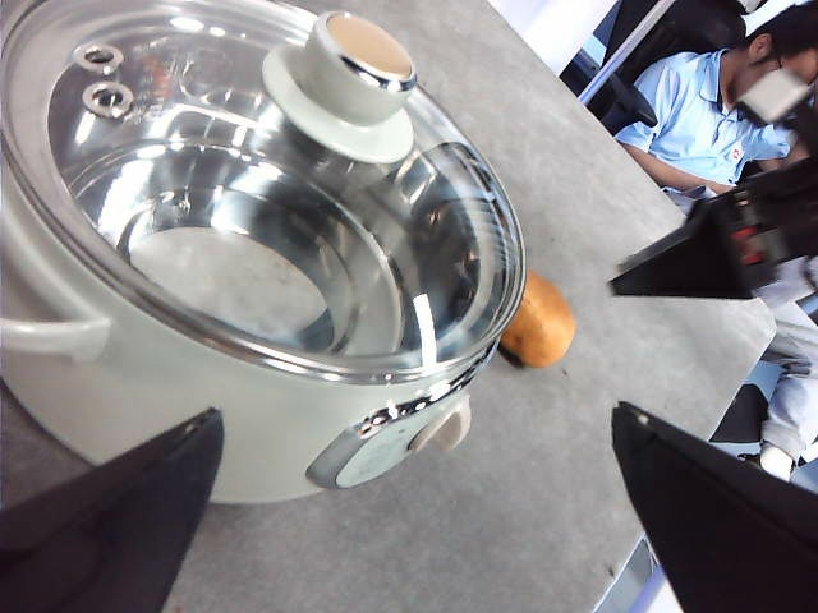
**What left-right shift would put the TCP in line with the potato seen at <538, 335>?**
9.6 cm right

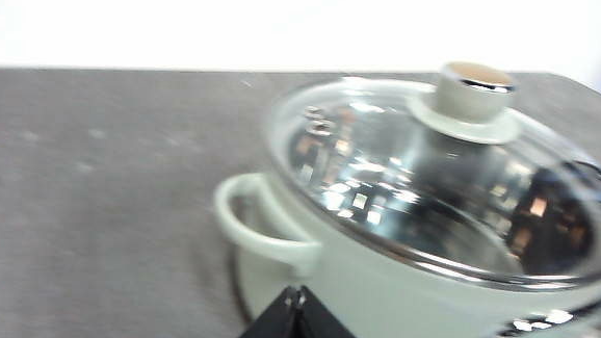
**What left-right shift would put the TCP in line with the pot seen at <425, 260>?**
6.1 cm right

